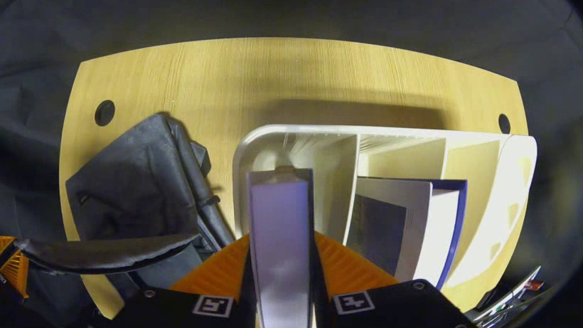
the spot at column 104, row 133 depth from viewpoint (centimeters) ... 32.5
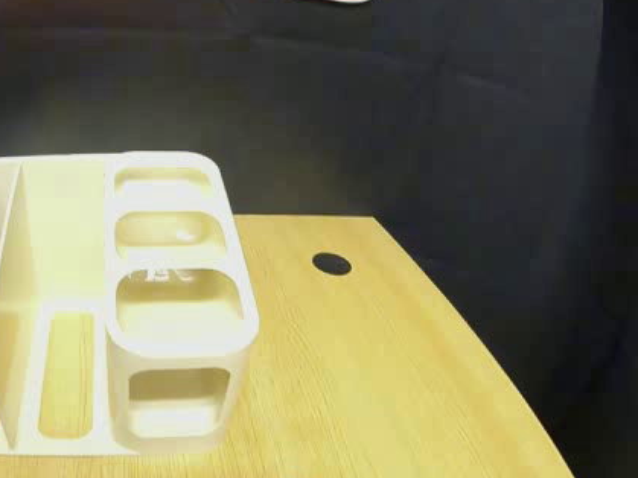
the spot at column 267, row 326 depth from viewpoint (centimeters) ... 52.6
